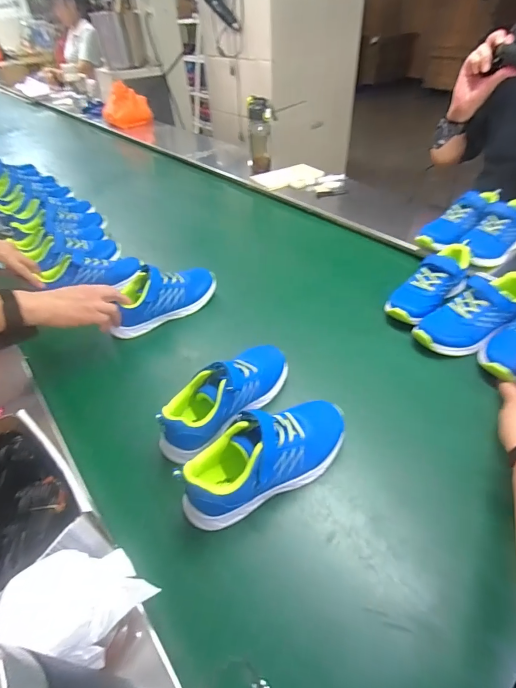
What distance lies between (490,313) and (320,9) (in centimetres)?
203.6

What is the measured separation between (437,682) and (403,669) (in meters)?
0.028

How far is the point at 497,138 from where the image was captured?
866mm

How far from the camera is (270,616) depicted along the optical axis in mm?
342

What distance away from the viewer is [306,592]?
358 millimetres

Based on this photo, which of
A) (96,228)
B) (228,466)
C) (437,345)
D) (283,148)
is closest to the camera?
(228,466)

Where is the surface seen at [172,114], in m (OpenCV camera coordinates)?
(-0.515, -1.376, 2.187)

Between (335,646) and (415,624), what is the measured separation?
0.080 m

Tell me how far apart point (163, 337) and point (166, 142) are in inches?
80.88

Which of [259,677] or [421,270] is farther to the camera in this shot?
[421,270]

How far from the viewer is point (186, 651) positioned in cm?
31.0

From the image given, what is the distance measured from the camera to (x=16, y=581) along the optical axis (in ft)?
0.871

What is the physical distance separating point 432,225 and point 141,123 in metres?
1.545

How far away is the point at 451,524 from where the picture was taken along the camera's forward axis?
15.38 inches

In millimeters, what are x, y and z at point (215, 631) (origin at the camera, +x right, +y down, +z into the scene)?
(-39, 268, 325)

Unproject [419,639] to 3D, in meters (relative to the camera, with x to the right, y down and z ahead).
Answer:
(0.153, 0.279, 0.325)

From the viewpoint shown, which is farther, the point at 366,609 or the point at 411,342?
the point at 411,342

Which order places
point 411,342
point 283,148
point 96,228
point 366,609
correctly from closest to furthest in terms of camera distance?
point 366,609 → point 411,342 → point 96,228 → point 283,148

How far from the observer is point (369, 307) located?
0.698 m

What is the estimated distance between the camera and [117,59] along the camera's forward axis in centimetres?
196.8

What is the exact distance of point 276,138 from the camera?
85.24 inches

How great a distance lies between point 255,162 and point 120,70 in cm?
141.5

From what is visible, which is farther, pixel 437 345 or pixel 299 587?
pixel 437 345
